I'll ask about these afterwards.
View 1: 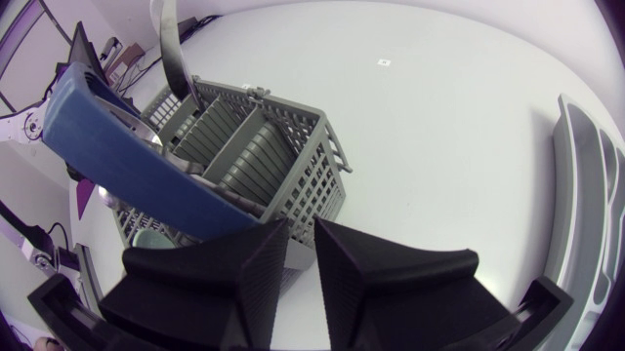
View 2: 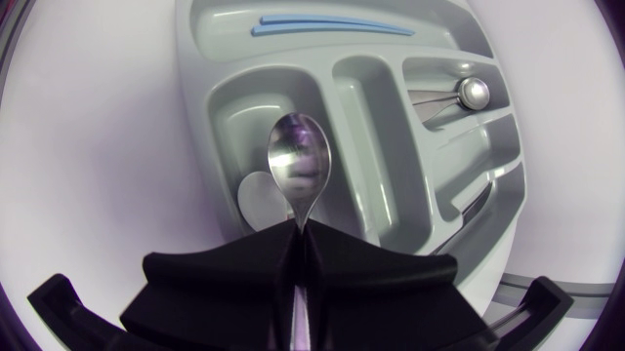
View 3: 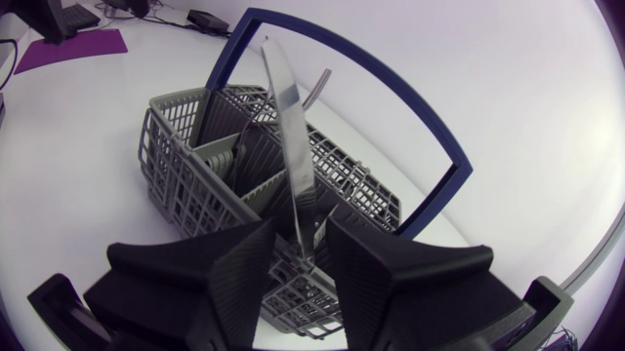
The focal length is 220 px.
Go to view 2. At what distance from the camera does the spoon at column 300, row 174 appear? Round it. ~0.09 meters
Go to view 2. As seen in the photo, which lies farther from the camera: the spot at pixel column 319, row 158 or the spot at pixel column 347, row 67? The spot at pixel column 347, row 67
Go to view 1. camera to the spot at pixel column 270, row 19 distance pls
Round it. ~0.51 meters
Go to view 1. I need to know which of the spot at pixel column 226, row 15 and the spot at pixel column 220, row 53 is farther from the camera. The spot at pixel column 226, row 15
